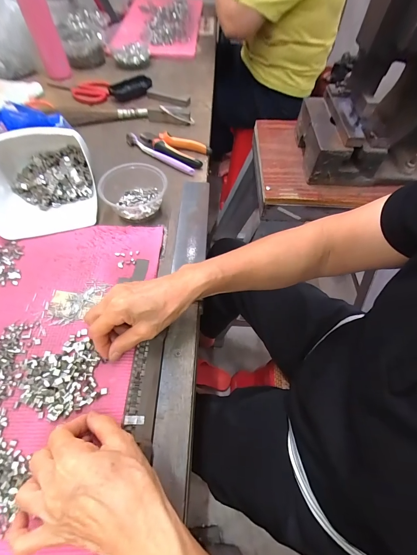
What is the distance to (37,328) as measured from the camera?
0.340 meters

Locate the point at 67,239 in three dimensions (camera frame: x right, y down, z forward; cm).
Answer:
(-22.0, -5.9, 41.8)

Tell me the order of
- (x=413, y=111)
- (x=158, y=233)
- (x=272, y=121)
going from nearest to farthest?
1. (x=158, y=233)
2. (x=413, y=111)
3. (x=272, y=121)

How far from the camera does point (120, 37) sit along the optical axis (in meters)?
0.882

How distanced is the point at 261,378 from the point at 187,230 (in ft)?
1.452

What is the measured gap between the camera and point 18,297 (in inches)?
14.29

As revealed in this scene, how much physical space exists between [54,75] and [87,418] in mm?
895

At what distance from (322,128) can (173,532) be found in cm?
66.4

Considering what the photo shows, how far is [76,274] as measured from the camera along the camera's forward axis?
1.261ft

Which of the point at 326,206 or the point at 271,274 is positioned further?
the point at 326,206

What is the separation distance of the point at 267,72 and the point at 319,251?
96.7cm

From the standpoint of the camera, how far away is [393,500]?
0.679 feet

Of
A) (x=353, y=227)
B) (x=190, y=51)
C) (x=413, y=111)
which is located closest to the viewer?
(x=353, y=227)

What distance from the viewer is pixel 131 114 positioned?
0.609 meters

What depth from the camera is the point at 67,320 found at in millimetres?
347

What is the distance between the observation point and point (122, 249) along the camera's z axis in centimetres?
40.7

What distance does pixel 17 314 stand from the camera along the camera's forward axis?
34.9 cm

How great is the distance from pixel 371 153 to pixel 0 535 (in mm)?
731

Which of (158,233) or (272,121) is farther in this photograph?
(272,121)

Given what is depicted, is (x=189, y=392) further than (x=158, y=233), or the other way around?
(x=158, y=233)

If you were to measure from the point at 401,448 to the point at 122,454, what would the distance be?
0.222 m

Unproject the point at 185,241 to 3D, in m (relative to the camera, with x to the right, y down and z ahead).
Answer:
(-0.037, -0.058, 0.427)

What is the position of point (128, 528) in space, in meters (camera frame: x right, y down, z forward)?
(-0.057, 0.181, 0.192)
